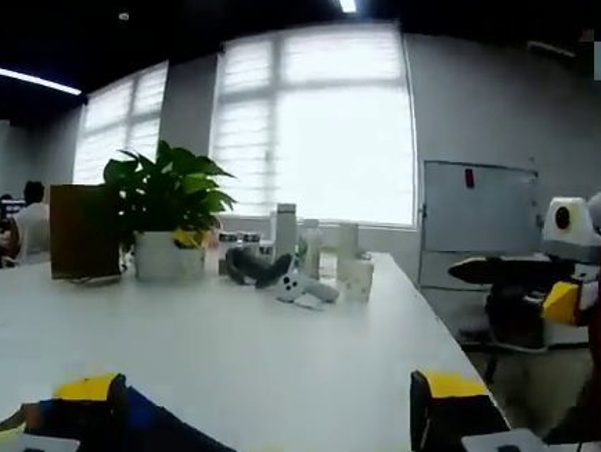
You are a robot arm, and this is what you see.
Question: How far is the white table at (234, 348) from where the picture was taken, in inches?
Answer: It's 13.8 in away.

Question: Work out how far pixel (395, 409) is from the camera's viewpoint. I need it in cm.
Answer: It's about 22.6 cm away.

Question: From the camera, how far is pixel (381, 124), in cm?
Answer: About 215.6 cm.

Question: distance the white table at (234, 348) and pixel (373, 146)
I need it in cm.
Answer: It's about 209.5 cm.

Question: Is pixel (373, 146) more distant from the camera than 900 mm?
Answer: Yes.

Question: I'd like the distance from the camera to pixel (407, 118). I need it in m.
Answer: About 2.103 m from the camera.

